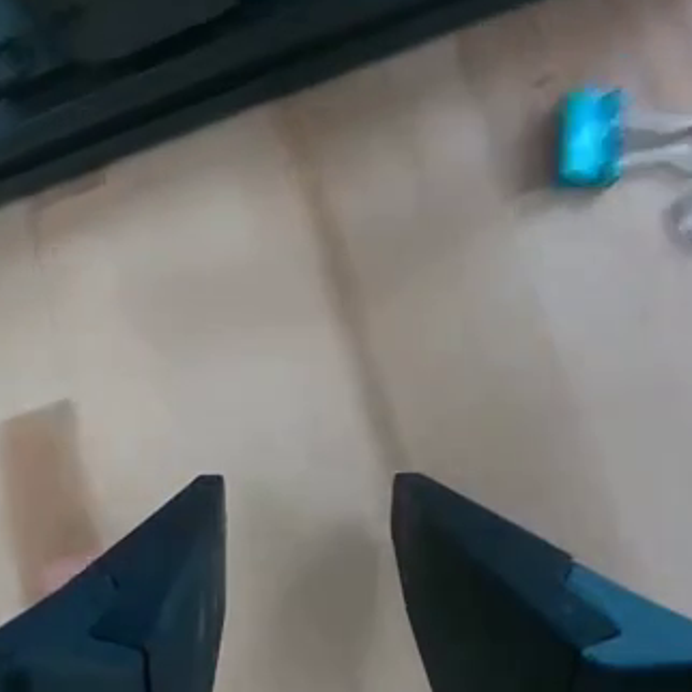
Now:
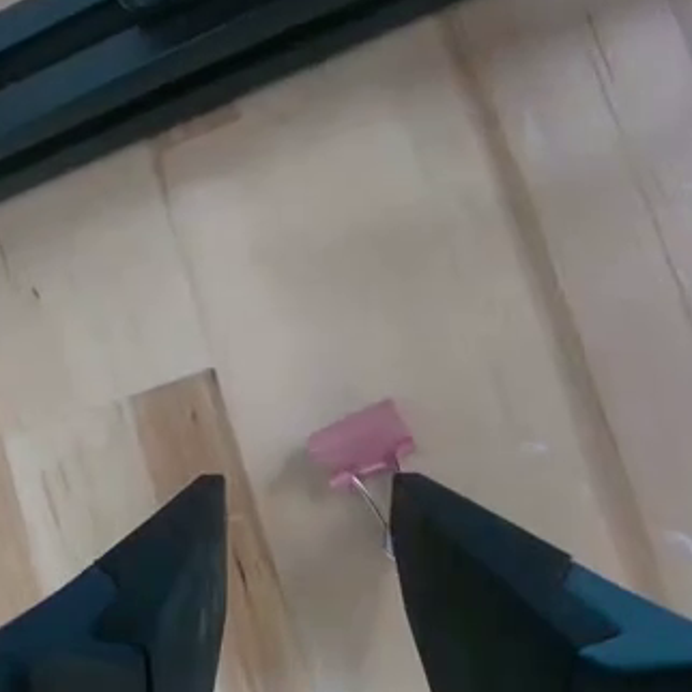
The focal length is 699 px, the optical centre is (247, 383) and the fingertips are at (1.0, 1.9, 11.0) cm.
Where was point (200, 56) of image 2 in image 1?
[58, 128]
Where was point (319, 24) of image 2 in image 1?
[166, 106]
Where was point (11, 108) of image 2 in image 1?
out of view
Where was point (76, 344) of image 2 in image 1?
out of view
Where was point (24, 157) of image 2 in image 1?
out of view
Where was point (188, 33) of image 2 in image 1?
[45, 107]
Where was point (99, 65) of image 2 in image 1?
out of view
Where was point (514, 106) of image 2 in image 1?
[339, 184]
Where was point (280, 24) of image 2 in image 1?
[125, 104]
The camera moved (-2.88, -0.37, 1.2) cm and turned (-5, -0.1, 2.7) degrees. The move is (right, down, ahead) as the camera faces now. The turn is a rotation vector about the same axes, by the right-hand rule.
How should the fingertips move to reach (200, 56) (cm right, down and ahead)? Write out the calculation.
Match in image 1: (58, 128)
Lens distortion: small
Corrected for the turn = (58, 128) rotated by (5, 0.1, -2.7) degrees = (39, 66)
Shift in x = 39 − 200 = -161 px
Pixels from centre = 39 − 247 = -208 px
Depth = (focal length × move right − pixels from centre × move ahead) / shift = (699 × (-2.88) − (-208) × 1.2) / (-161) = (-2013.12 − (-249.6)) / (-161) = -1763.52 / (-161) = 11.0 cm
Right of the camera = (x − centre x) × depth / focal length = (200 − 247) × 11.0 / 699 = -0.7 cm
Down from the camera = (y − centre y) × depth / focal length = (56 − 383) × 11.0 / 699 = -5.1 cm
From the fingertips = (right, down, depth) − fingertips = (-0.7, -5.1, 11.0) − (1.0, 1.9, 11.0) = (-1.7, -7.0, 0.0) cm
Would the fingertips close on that exact spot? no
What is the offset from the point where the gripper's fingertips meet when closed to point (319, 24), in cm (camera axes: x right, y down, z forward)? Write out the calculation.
Match in image 1: (166, 106)
Lens distortion: small
Corrected for the turn = (166, 106) rotated by (5, 0.1, -2.7) degrees = (149, 37)
Shift in x = 149 − 319 = -170 px
Pixels from centre = 149 − 247 = -98 px
Depth = (focal length × move right − pixels from centre × move ahead) / shift = (699 × (-2.88) − (-98) × 1.2) / (-170) = (-2013.12 − (-117.6)) / (-170) = -1895.52 / (-170) = 11.2 cm
Right of the camera = (x − centre x) × depth / focal length = (319 − 247) × 11.2 / 699 = 1.2 cm
Down from the camera = (y − centre y) × depth / focal length = (24 − 383) × 11.2 / 699 = -5.8 cm
From the fingertips = (right, down, depth) − fingertips = (1.2, -5.8, 11.2) − (1.0, 1.9, 11.0) = (0.2, -7.7, 0.2) cm
Would the fingertips close on that exact spot? no
